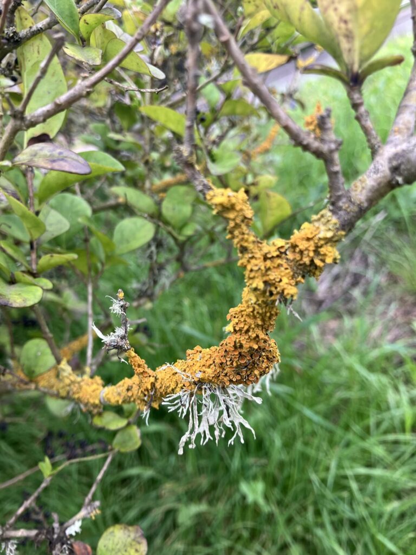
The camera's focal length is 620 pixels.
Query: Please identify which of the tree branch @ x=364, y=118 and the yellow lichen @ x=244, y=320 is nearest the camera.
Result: The yellow lichen
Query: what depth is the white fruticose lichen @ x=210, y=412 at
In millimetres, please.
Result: About 250 millimeters
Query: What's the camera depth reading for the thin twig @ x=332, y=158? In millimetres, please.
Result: About 264 millimeters
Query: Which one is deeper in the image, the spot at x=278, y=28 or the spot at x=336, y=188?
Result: The spot at x=278, y=28
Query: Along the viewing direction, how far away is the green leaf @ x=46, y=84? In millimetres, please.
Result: About 285 millimeters
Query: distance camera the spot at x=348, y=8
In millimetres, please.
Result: About 232 millimeters
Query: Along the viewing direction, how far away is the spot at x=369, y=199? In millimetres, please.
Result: About 261 millimeters
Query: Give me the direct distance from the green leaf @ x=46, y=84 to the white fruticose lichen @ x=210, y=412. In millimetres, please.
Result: About 166 millimeters
